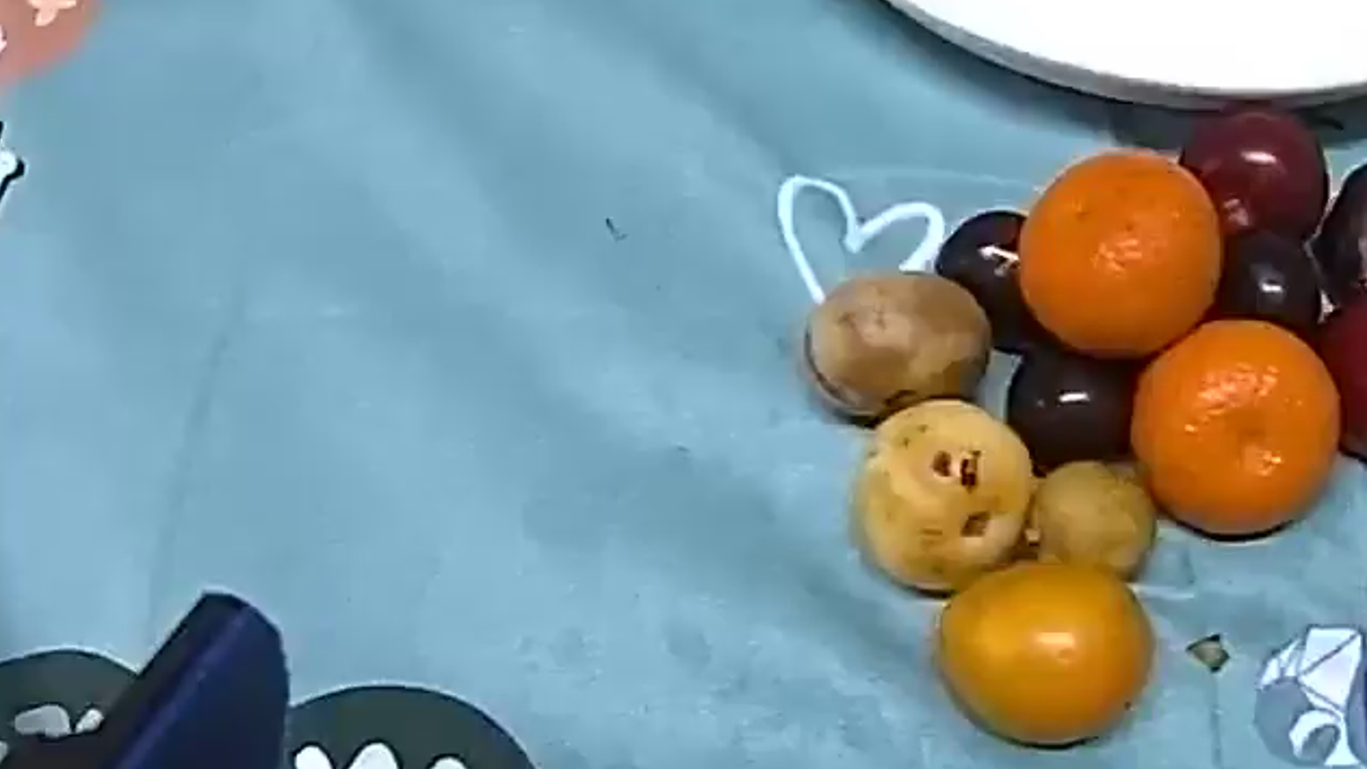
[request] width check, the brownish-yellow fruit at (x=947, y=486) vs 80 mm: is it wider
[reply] nope
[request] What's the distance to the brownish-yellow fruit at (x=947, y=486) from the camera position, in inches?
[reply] 10.3 in
